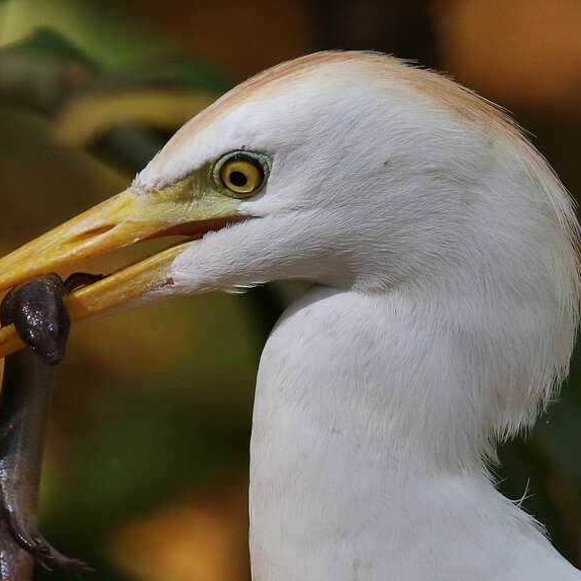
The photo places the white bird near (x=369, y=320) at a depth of 11.7 inches.
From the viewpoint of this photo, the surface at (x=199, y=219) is 11.9 inches away.
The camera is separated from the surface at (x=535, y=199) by 11.6 inches.
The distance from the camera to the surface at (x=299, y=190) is 11.6 inches.
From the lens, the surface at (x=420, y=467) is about 11.7 inches away.
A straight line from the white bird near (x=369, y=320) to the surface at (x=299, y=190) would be 1.0 inches long.
